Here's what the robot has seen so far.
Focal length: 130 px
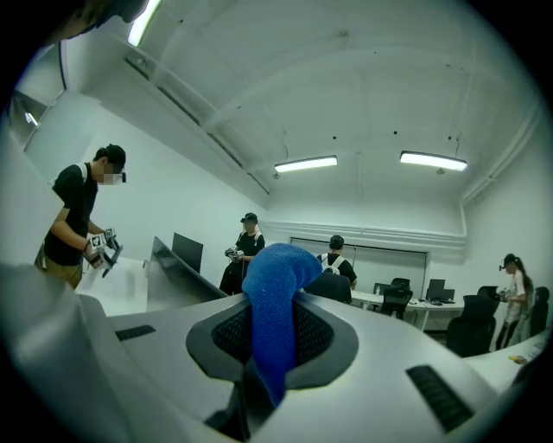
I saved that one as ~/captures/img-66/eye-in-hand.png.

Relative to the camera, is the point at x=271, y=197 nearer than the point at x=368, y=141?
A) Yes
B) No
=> B
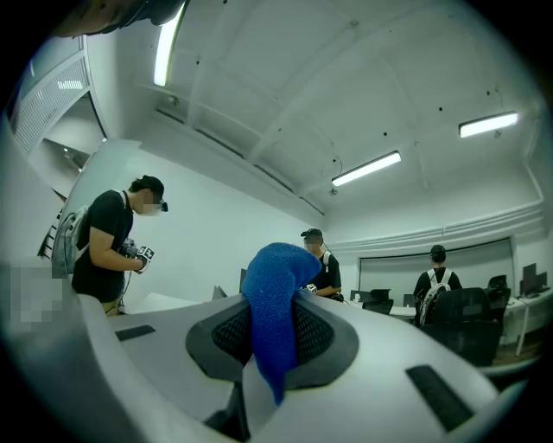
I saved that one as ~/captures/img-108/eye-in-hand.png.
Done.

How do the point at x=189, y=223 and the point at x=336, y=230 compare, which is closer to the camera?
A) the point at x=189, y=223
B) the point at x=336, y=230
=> A
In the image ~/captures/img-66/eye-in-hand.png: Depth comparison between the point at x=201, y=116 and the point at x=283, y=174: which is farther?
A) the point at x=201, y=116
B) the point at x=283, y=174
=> B
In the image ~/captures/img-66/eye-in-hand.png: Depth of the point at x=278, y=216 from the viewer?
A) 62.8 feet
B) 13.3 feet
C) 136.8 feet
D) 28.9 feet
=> B
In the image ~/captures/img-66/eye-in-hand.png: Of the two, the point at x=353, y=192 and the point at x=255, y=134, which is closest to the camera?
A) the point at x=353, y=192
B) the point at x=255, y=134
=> B
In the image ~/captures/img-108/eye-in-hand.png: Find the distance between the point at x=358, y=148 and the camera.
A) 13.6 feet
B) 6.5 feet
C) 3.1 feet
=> B
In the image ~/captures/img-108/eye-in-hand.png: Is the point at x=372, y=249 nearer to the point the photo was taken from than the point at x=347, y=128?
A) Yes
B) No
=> B
